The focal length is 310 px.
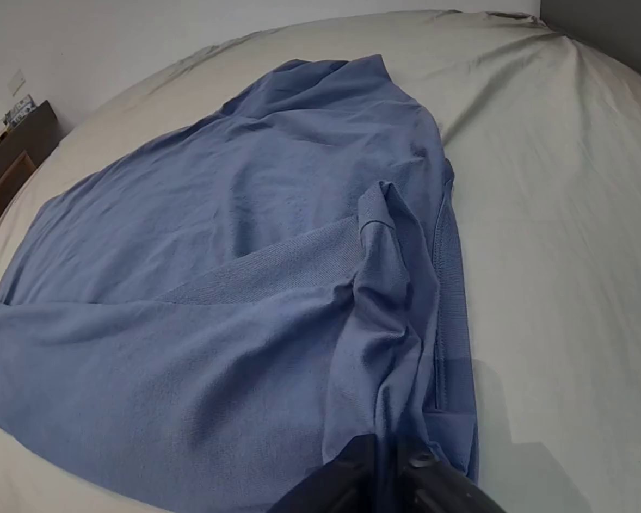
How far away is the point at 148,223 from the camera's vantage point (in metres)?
0.266

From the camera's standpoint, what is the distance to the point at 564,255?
0.461 ft

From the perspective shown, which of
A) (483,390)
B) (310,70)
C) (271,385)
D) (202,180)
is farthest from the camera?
(310,70)

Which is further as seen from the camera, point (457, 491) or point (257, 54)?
point (257, 54)

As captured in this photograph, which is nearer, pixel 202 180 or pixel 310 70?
pixel 202 180

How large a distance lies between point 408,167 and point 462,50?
1.348 feet

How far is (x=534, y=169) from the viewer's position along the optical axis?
19.3 centimetres

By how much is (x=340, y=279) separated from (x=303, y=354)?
0.041 m

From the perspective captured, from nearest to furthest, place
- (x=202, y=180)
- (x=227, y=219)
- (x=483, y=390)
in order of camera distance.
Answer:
(x=483, y=390), (x=227, y=219), (x=202, y=180)

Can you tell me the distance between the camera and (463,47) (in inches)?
17.17

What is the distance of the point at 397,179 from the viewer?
0.626ft

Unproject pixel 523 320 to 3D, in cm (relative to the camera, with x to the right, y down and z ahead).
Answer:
(9.8, 2.9, 12.5)

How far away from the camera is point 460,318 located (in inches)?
5.32

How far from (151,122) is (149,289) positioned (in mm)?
462

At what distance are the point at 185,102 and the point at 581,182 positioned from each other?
2.031ft

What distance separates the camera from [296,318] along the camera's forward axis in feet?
0.477

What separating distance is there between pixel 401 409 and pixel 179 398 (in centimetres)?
11.2

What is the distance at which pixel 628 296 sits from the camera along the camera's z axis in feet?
0.367

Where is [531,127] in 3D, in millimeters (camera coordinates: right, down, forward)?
(189, -133, 232)

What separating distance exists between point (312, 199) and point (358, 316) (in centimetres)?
10.1

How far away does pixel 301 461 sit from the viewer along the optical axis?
11.1 cm

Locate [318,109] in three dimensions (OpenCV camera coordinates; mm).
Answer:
(-8, -154, 306)
